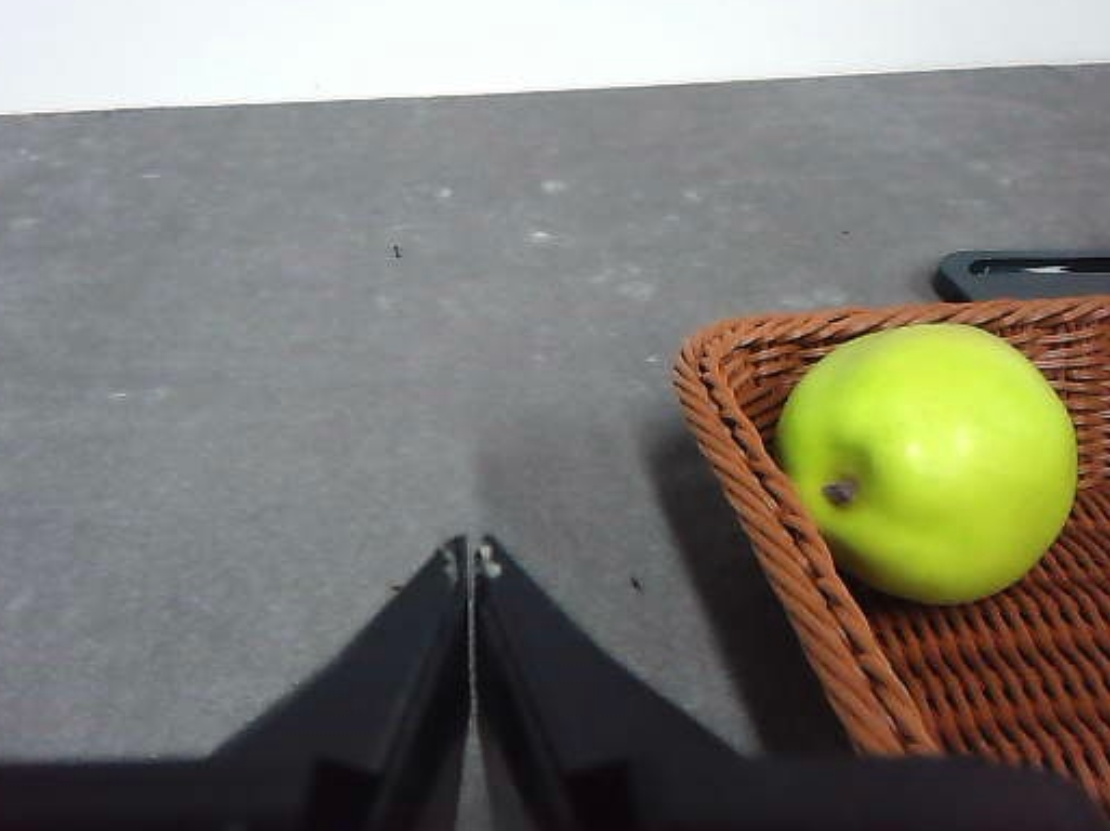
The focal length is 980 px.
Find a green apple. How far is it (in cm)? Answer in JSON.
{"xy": [927, 455], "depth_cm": 23.4}
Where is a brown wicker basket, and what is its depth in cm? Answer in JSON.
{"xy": [1028, 674], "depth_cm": 25.0}
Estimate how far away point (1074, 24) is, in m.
0.747
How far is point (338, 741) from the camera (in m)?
0.081
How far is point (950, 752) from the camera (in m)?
0.229
